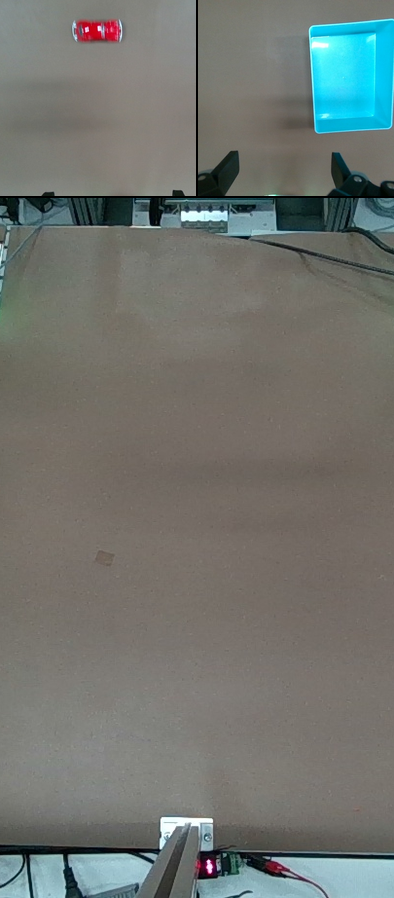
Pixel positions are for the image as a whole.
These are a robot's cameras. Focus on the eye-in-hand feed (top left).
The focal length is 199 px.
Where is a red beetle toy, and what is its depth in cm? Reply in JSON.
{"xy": [98, 30], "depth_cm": 45.7}
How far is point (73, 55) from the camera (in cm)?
50.2
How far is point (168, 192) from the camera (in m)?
0.671
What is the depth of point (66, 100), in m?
0.549
